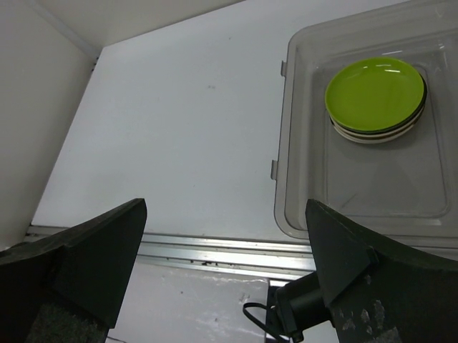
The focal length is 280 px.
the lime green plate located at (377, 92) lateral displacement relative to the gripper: 246mm to the right
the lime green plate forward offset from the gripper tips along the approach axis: 328mm
